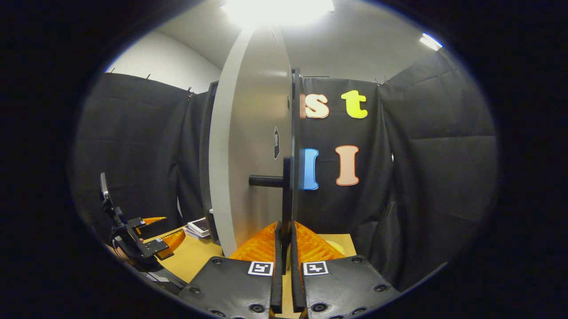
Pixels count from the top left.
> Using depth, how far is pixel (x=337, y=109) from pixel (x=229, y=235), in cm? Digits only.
99.8
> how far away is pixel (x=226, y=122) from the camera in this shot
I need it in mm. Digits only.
87
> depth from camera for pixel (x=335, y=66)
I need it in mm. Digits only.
961
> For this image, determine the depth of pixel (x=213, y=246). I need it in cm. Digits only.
38.2
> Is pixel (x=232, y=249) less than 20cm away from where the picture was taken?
Yep
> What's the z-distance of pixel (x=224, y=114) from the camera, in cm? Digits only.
8.6
